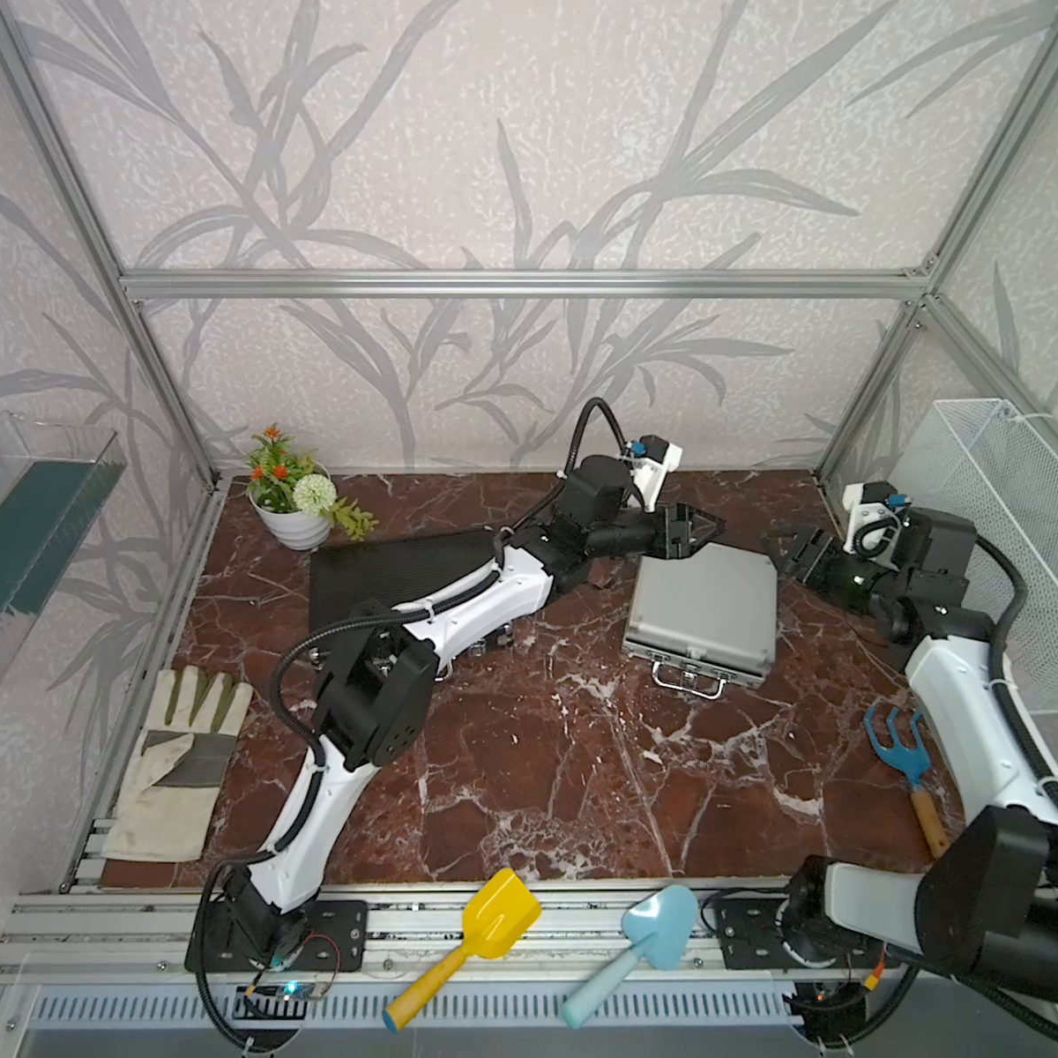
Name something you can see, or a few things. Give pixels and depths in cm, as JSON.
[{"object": "potted plant white pot", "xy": [294, 495], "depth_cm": 99.4}, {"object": "yellow toy shovel", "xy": [496, 919], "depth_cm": 76.2}]
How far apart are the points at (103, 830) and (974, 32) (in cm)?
143.9
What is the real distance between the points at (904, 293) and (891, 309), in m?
0.064
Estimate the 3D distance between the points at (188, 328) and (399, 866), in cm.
85.6
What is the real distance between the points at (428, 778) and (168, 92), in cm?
92.0
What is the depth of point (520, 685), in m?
0.956
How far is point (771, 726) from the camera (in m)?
0.921
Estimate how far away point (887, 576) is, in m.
0.677
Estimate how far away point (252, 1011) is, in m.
0.725
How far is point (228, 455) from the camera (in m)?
1.238
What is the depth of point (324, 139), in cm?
83.1
